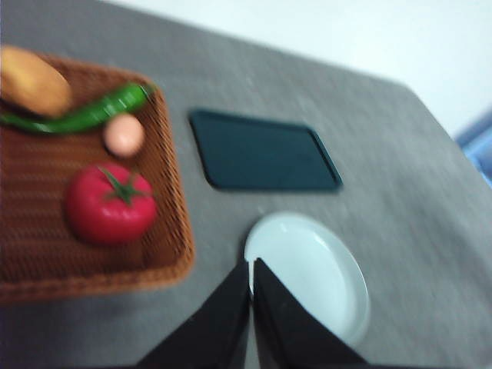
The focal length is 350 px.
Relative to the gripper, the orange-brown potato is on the left.
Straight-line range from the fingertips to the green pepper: 36.4 cm.
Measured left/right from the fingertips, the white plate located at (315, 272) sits 8.6 cm to the right.
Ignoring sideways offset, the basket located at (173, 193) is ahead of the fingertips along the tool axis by 24.0 cm.
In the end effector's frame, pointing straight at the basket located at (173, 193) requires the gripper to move down.
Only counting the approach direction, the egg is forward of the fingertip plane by 29.7 cm.
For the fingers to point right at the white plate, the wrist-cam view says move down.
